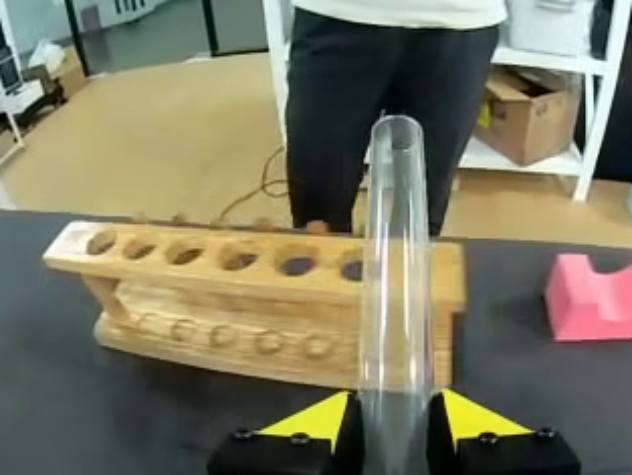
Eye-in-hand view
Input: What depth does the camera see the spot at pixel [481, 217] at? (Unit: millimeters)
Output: 1405
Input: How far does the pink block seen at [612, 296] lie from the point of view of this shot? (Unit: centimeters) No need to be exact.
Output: 22
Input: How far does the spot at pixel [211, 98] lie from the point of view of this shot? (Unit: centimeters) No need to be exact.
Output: 254
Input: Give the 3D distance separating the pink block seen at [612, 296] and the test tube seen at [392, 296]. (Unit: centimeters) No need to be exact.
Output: 19
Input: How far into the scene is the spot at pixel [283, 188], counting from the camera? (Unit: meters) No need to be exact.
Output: 1.71
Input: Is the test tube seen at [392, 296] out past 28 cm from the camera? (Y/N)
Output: N
